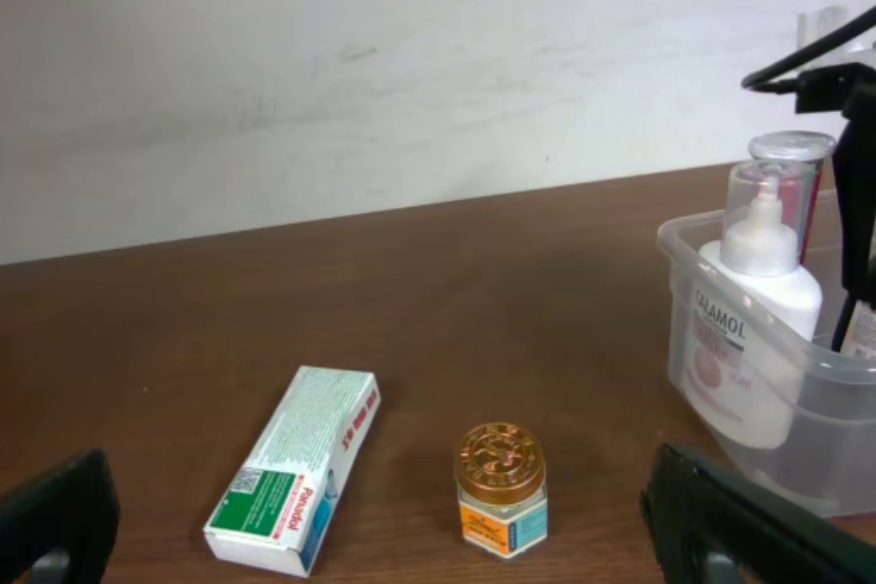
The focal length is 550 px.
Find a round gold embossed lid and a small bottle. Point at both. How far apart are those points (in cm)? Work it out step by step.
Round gold embossed lid: pixel (498, 457), depth ≈ 24.1 cm
Small bottle: pixel (744, 381), depth ≈ 25.7 cm
Offset in the image plane ≈ 12.3 cm
Depth offset = 25.7 - 24.1 = 1.6 cm
Distance = sqrt(offset in the image plane^2 + depth offset^2) = sqrt(12.3^2 + 1.6^2) = 12.4 cm
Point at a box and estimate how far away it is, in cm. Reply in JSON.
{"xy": [266, 527], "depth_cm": 25.8}
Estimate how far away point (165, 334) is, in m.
0.476
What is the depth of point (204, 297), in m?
0.523
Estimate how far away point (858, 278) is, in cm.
26.3
